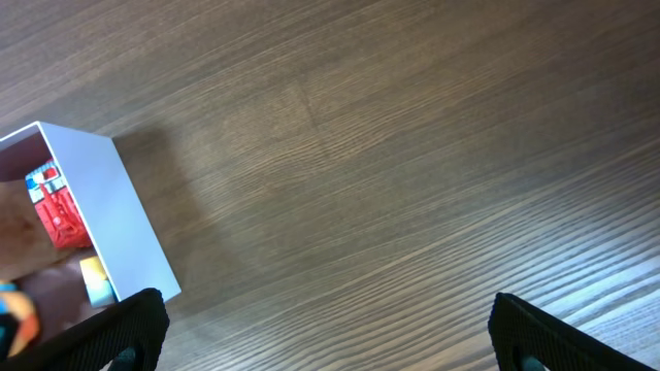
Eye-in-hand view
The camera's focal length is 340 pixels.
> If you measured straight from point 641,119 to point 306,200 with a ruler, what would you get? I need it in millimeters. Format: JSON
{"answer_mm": 361}
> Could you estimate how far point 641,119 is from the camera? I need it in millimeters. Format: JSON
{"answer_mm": 346}
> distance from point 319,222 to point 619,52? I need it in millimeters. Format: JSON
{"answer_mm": 364}
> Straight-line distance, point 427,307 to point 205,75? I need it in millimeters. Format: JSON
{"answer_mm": 348}
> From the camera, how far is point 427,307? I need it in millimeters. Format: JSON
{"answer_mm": 352}
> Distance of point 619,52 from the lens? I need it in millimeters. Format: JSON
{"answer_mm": 349}
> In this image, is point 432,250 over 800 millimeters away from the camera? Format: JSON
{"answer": false}
